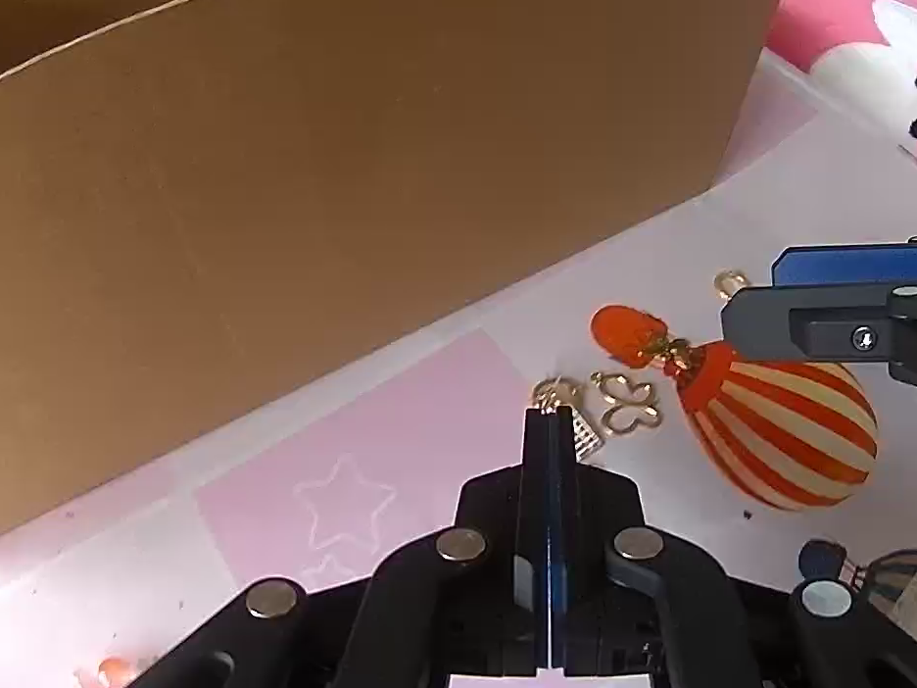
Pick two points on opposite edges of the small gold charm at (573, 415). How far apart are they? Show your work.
Real size ≈ 2.5 cm
Edges: (544, 381), (601, 447)
Size in the image = √((601 - 544)² + (447 - 381)²) = 87 px
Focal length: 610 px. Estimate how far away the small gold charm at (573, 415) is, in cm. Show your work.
Distance from the camera = focal length · real size / size in the image = 610 · 2.5 / 87 = 17.5 cm
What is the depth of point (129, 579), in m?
0.119
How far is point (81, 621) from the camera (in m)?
0.107
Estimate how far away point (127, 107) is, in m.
0.075
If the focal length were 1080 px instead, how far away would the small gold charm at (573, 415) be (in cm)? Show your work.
Distance from the camera = focal length · real size / size in the image = 1080 · 2.5 / 87 = 31.0 cm
